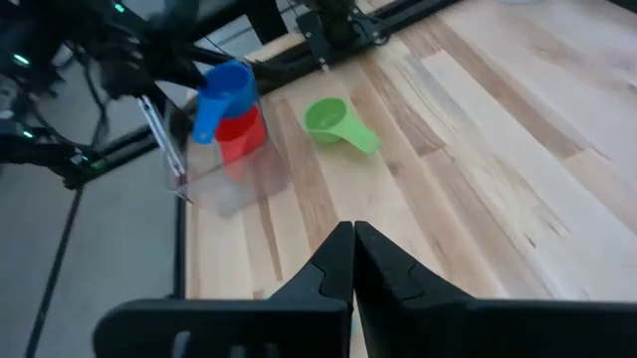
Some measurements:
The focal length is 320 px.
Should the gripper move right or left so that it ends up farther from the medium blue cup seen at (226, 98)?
right

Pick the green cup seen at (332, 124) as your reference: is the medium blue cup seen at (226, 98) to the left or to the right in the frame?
left

